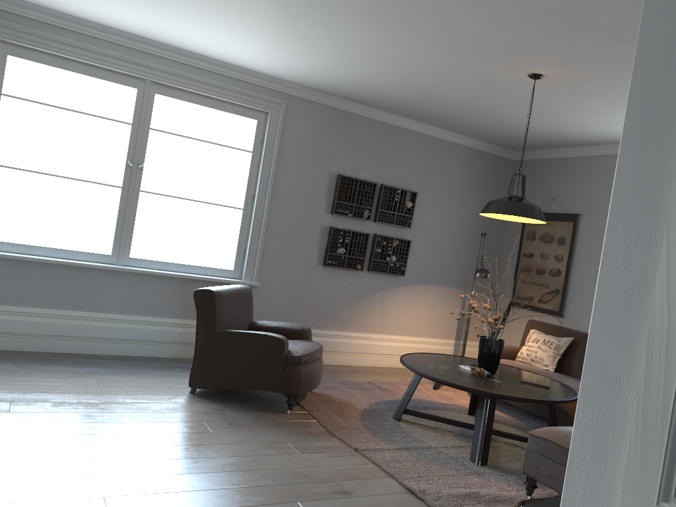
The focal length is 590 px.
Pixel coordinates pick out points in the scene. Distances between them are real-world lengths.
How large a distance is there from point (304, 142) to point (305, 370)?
2.53 metres

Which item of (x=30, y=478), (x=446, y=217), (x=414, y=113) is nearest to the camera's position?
(x=30, y=478)

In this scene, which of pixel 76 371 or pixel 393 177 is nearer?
pixel 76 371

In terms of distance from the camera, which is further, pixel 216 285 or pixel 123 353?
pixel 216 285

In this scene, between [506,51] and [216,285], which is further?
[216,285]

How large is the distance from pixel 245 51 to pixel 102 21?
3.78 ft

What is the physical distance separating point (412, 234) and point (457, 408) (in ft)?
7.07

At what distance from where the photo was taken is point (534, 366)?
214 inches

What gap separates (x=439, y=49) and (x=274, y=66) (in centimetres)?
169

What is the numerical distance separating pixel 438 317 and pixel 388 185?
1.72 m

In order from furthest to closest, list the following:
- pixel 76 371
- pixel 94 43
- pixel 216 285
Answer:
1. pixel 216 285
2. pixel 94 43
3. pixel 76 371

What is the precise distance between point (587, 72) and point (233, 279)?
3.49 m

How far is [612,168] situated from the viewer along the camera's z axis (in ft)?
20.0

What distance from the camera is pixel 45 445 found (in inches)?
119

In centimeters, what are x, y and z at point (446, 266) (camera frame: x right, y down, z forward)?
(128, 20, 689)

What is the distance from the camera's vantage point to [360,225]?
20.5 feet

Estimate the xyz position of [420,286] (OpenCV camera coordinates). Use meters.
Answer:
(0.95, 0.43, 6.73)

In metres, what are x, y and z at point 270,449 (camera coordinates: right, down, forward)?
(-0.40, 1.19, 3.48)

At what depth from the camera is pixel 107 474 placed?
2805 mm

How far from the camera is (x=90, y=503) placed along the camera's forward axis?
2513 mm

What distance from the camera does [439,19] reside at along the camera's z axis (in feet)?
11.9

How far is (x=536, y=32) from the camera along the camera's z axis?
3568 mm

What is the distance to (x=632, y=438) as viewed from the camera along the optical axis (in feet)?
4.09
